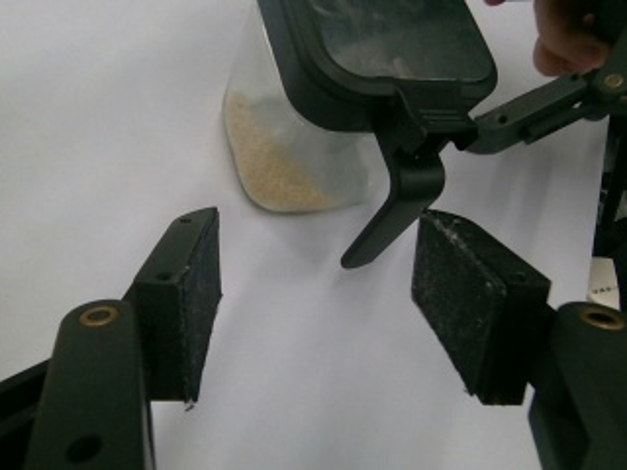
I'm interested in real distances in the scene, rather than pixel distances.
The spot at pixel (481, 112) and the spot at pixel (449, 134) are 7 in apart.
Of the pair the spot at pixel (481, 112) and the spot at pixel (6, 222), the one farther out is the spot at pixel (481, 112).
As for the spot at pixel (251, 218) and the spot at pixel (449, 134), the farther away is the spot at pixel (251, 218).
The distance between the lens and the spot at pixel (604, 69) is 6 in.
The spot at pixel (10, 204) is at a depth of 6 in.
